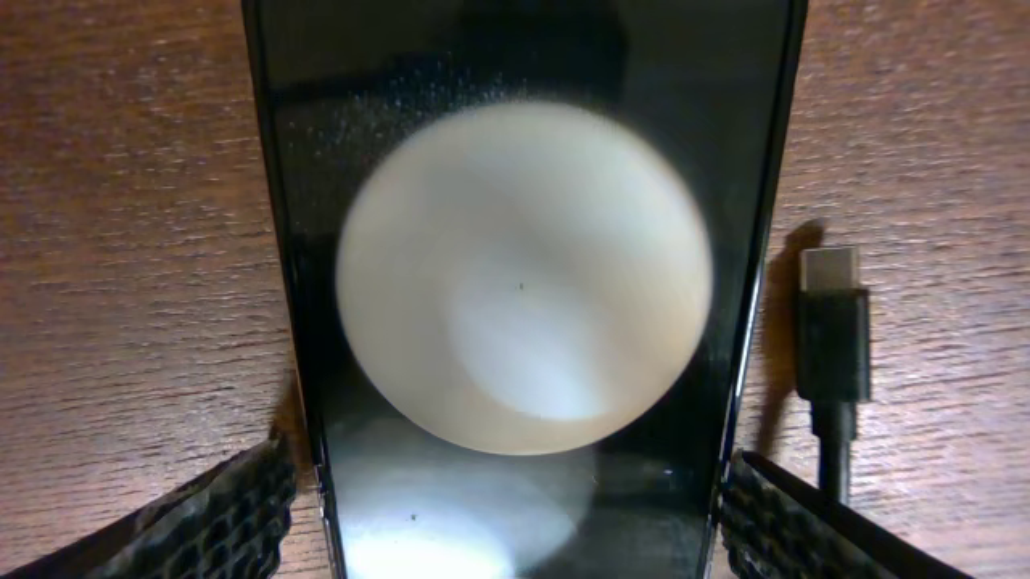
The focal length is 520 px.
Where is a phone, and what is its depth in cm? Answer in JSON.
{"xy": [441, 509], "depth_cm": 9.2}
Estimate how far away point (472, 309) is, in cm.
7.5
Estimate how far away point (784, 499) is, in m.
0.078
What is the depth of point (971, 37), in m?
0.074
